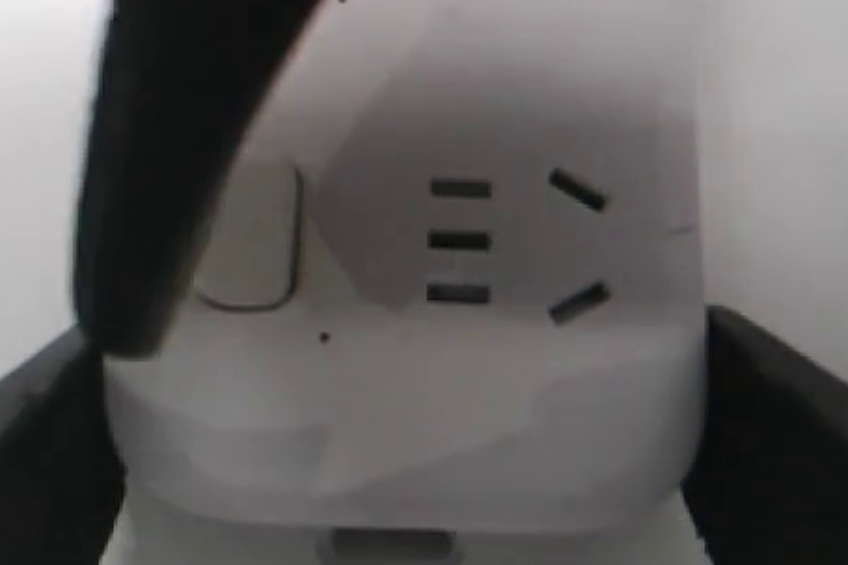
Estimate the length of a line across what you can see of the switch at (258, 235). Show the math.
True span: about 1.8 cm
Opposite edges: (234, 309), (283, 163)
Span in the image = sqrt((283 - 234)^2 + (309 - 163)^2) = 154 px
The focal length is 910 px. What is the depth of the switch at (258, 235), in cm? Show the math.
Depth = focal length * true span / span in the image = 910 * 1.8 / 154 = 10.6 cm
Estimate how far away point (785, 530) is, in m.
0.094
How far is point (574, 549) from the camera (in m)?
0.128
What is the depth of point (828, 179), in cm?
14.5
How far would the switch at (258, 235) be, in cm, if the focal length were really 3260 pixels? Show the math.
Depth = focal length * true span / span in the image = 3260 * 1.8 / 154 = 38.1 cm
